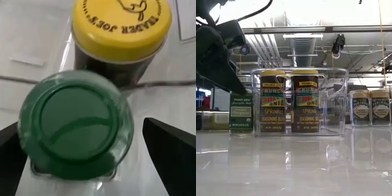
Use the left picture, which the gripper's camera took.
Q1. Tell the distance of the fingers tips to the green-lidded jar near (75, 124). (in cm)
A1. Measured from the fingertips, the green-lidded jar near (75, 124) is 3.9 cm away.

